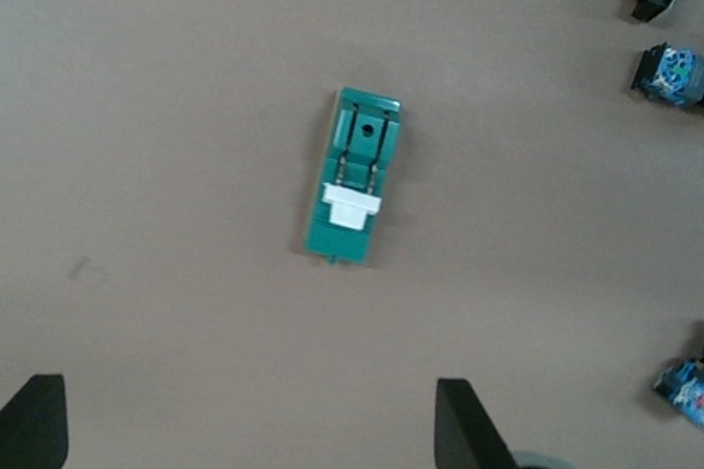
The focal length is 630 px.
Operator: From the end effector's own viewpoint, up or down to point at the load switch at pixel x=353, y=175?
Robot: up
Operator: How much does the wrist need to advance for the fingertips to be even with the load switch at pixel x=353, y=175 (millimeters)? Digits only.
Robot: 271
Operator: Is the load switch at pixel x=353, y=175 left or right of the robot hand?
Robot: right
